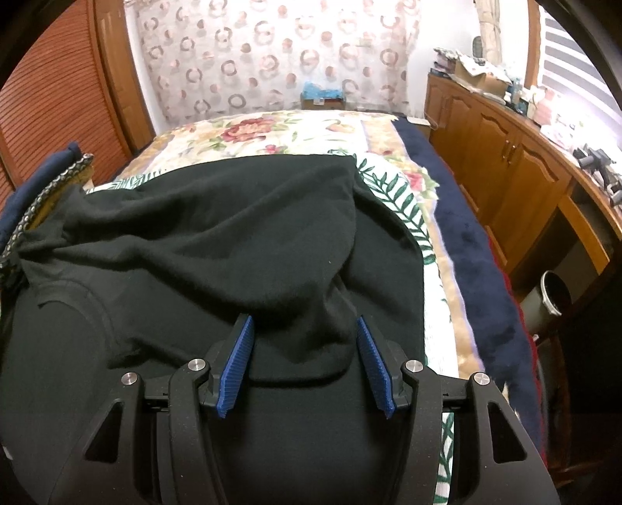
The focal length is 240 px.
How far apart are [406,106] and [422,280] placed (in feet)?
6.478

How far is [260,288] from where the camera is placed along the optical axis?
11.3 centimetres

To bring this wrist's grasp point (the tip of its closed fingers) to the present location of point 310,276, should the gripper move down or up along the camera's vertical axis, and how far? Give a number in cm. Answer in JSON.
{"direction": "up", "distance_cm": 2.8}

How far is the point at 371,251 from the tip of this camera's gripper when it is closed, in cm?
5.6

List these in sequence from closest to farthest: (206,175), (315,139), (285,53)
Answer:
(206,175) < (315,139) < (285,53)

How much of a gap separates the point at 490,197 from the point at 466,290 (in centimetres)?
89.7

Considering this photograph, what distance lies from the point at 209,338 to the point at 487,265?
55.8 centimetres

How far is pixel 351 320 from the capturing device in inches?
4.46

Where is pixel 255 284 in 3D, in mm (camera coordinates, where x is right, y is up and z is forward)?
(-24, -13, 115)

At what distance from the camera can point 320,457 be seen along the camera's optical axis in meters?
0.073

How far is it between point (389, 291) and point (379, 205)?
0.198 feet

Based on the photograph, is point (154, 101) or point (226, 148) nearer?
point (226, 148)

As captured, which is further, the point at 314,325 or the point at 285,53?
the point at 285,53

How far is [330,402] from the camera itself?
9.1 centimetres

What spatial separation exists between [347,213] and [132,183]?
0.976 feet

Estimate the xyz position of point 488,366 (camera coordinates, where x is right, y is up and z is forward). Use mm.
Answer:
(316, -187, 288)

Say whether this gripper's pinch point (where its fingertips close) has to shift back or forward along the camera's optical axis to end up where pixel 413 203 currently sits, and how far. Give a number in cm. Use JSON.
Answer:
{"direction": "forward", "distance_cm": 4.8}

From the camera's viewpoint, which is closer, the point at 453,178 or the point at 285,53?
the point at 453,178

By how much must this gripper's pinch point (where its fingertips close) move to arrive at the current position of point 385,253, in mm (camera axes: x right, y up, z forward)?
(47, 39, 8)

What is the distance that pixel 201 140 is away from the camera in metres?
0.981

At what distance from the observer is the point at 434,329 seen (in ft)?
0.370

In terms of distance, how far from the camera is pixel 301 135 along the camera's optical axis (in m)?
0.900

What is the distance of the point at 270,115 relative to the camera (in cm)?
108.4

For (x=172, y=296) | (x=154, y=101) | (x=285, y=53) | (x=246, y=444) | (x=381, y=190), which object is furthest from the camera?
(x=154, y=101)

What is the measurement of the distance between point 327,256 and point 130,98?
2.190m

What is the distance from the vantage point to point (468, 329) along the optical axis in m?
0.341

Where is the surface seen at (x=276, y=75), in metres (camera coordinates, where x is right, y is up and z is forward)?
(-0.216, 1.376, 1.425)
